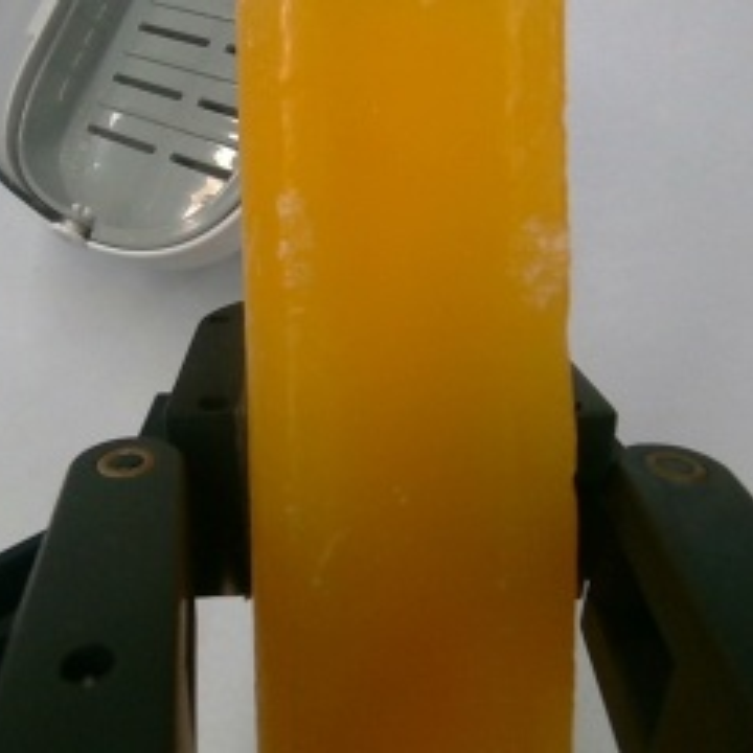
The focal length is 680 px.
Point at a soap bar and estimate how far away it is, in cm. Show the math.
Pixel: (406, 258)
Opposite edges: (250, 379), (570, 372)
Size in the image = sqrt((570 - 250)^2 + (379 - 372)^2) = 320 px
Actual size ≈ 3.5 cm
Distance = focal length * actual size / size in the image = 680 * 3.5 / 320 = 7.4 cm
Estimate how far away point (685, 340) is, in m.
0.201
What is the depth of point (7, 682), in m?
0.050
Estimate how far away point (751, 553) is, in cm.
6.3
